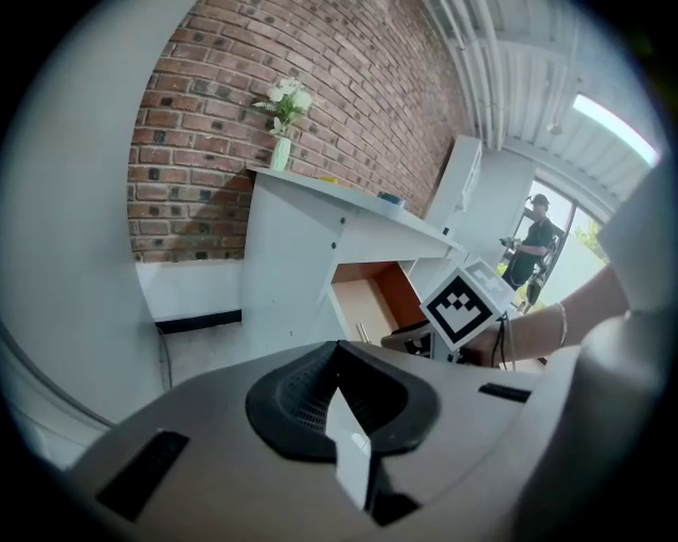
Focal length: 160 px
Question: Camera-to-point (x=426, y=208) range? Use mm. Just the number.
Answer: 1595

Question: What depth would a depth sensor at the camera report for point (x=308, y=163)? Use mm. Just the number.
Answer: 609

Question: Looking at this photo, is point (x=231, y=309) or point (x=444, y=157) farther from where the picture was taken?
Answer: point (x=444, y=157)

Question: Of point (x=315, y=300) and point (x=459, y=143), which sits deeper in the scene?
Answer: point (x=459, y=143)

